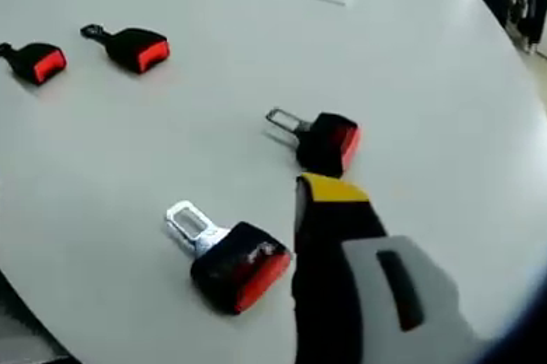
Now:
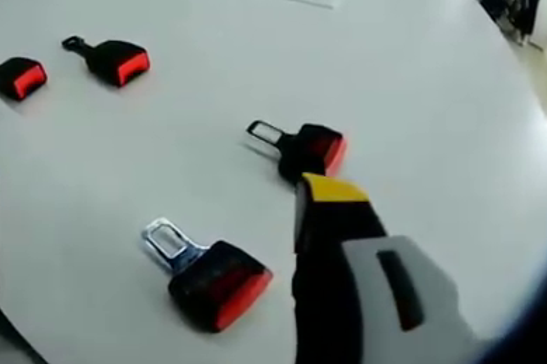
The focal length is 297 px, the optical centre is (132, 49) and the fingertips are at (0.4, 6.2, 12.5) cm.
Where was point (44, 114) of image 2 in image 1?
[63, 98]
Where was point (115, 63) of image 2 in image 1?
[136, 51]
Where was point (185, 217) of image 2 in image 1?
[207, 199]
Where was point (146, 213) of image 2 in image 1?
[166, 198]
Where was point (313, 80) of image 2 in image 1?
[328, 73]
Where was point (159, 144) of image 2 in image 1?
[179, 131]
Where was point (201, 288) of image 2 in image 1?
[222, 270]
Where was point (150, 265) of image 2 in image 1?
[173, 247]
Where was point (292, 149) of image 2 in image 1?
[309, 137]
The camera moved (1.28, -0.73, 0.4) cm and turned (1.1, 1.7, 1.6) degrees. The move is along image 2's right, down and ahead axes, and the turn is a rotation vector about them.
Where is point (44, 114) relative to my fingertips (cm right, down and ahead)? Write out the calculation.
Match in image 1: (63, 98)
Lens distortion: too large to triangulate
Estimated depth: about 30.5 cm
Right of the camera: about -9.5 cm
Down from the camera: about 7.0 cm
From the fingertips = (right, down, depth) - fingertips = (-9.5, 7.0, 30.5) - (0.4, 6.2, 12.5) = (-9.9, 0.8, 18.0) cm
If I closed now, would that point be between the fingertips? no
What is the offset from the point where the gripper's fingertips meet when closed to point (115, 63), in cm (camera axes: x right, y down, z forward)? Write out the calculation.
Match in image 1: (136, 51)
Lens distortion: small
With the camera's turn undone = (136, 51) rotated by (-1.1, -1.7, -1.6) degrees = (127, 57)
Parallax in x = 127 - 115 = 12 px
Pixels from centre = 127 - 132 = -5 px
Depth = (focal length * move right - pixels from centre * move ahead) / parallax = (297 * 1.28 - (-5) * 0.4) / 12 = (380.16 - (-2)) / 12 = 382.16 / 12 = 31.8 cm
Right of the camera = (x - centre x) * depth / focal length = (115 - 132) * 31.8 / 297 = -1.8 cm
Down from the camera = (y - centre y) * depth / focal length = (63 - 49) * 31.8 / 297 = 1.5 cm
From the fingertips = (right, down, depth) - fingertips = (-1.8, 1.5, 31.8) - (0.4, 6.2, 12.5) = (-2.2, -4.7, 19.3) cm
If I closed now, would that point be between the fingertips? no
